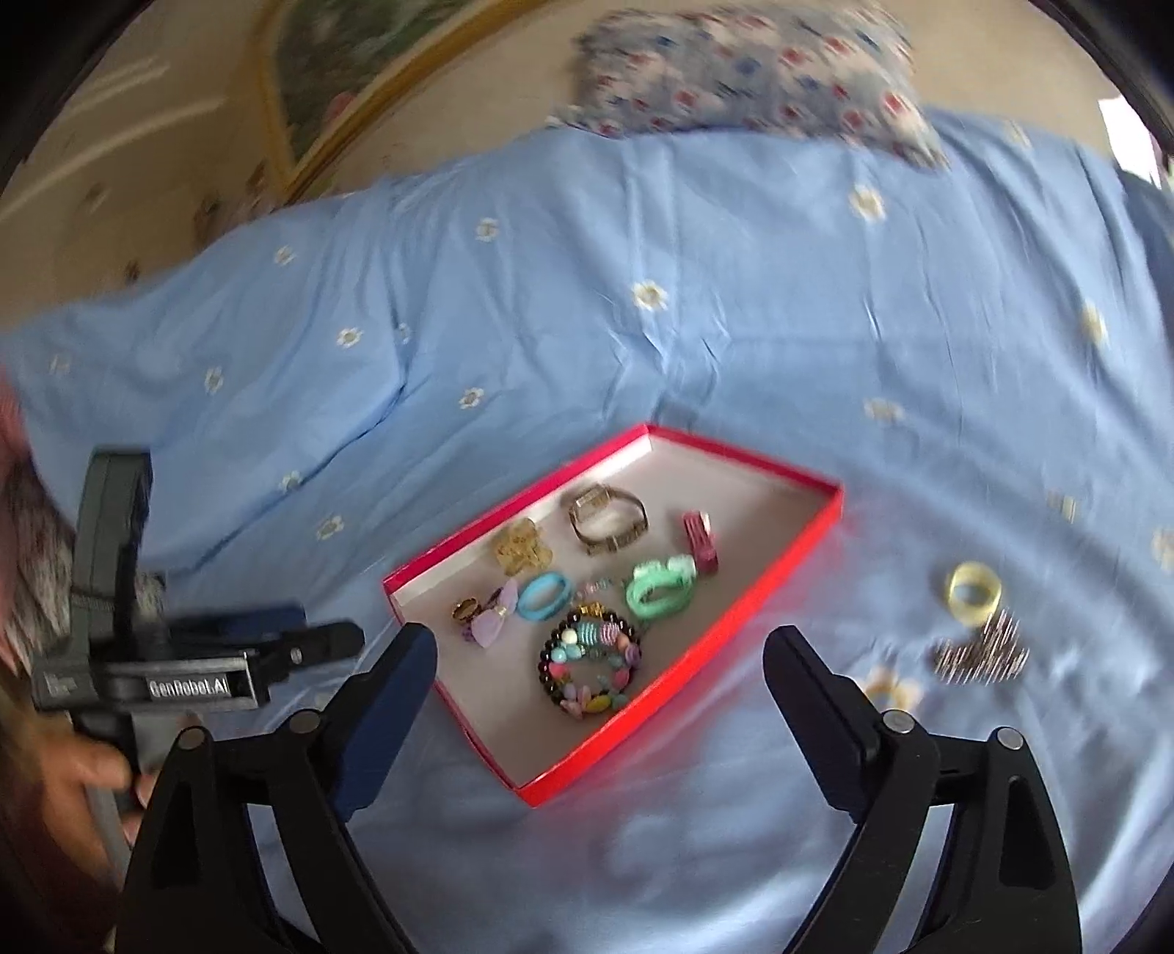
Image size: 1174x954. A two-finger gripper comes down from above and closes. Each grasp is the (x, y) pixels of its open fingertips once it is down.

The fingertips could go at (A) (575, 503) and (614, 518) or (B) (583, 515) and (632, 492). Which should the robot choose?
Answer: A

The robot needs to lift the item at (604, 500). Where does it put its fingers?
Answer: [[566, 523], [652, 505]]

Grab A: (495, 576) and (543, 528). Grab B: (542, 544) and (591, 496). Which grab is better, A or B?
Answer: A

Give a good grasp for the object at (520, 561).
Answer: [[496, 582], [555, 530]]

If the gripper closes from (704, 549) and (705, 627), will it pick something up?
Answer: No

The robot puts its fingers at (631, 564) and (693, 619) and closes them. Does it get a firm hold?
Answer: Yes

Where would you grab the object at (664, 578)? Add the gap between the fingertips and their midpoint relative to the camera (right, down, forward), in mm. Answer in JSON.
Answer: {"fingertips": [[630, 578], [689, 602]], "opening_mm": 47, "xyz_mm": [38, 54, 278]}

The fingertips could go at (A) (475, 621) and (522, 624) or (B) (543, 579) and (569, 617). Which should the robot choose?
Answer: A

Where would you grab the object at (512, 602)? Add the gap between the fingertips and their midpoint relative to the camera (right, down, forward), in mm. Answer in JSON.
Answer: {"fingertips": [[462, 620], [538, 622]], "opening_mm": 60, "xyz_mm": [-66, 79, 290]}

